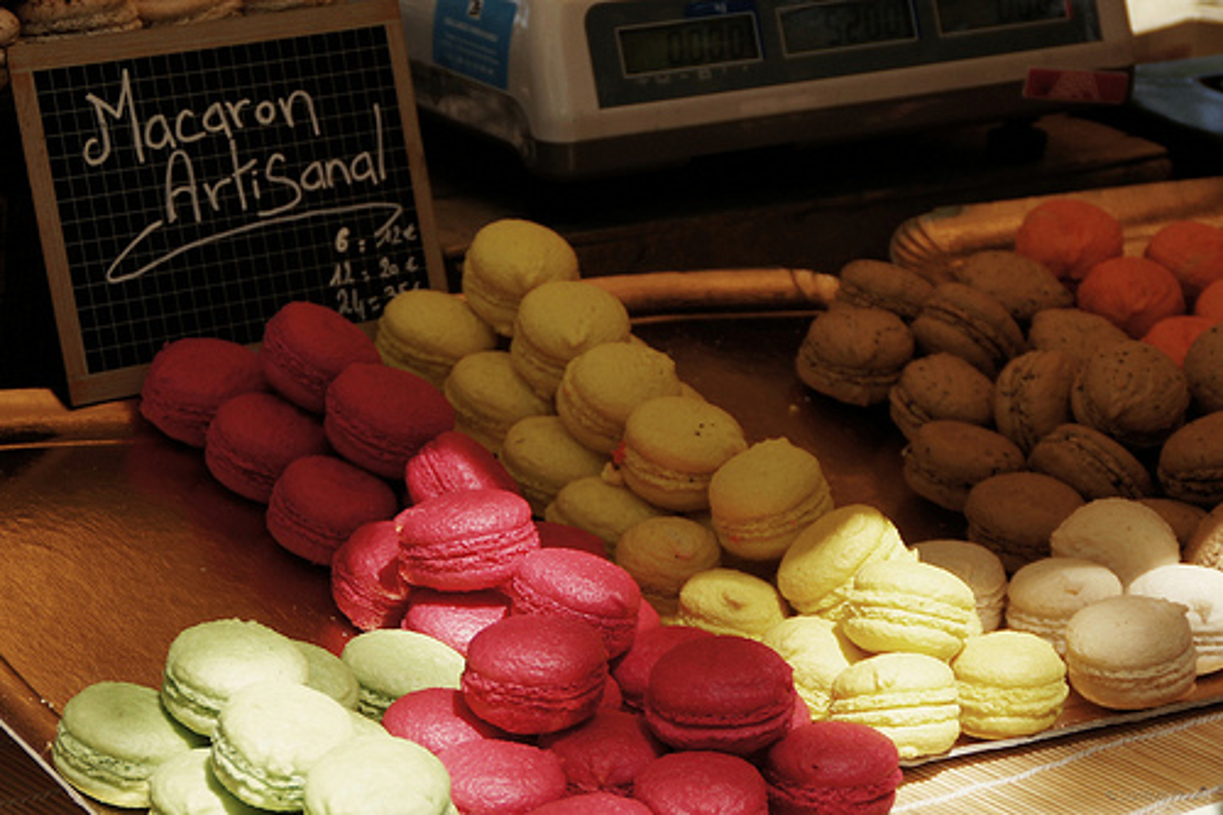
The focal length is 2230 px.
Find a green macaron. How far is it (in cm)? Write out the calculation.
Pixel: (116, 742)
Edges: (52, 762), (182, 725)
Apparent size = sqrt((182 - 52)^2 + (762 - 725)^2) = 135 px
Physical size ≈ 4.0 cm
Depth = focal length * physical size / apparent size = 2230 * 4.0 / 135 = 66.1 cm
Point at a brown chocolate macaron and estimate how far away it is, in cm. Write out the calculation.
Pixel: (1016, 282)
Edges: (964, 263), (1072, 304)
Apparent size = sqrt((1072 - 964)^2 + (304 - 263)^2) = 116 px
Physical size ≈ 4.7 cm
Depth = focal length * physical size / apparent size = 2230 * 4.7 / 116 = 90.4 cm
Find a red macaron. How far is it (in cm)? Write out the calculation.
Pixel: (720, 696)
Edges: (646, 696), (796, 693)
Apparent size = sqrt((796 - 646)^2 + (696 - 693)^2) = 150 px
Physical size ≈ 4.4 cm
Depth = focal length * physical size / apparent size = 2230 * 4.4 / 150 = 65.4 cm
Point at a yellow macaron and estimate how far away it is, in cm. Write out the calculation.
Pixel: (835, 556)
Edges: (786, 598), (886, 517)
Apparent size = sqrt((886 - 786)^2 + (598 - 517)^2) = 129 px
Physical size ≈ 4.3 cm
Depth = focal length * physical size / apparent size = 2230 * 4.3 / 129 = 74.3 cm
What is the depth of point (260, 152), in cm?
91.7
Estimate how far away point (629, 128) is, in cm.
96.8
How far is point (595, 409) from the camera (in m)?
0.81
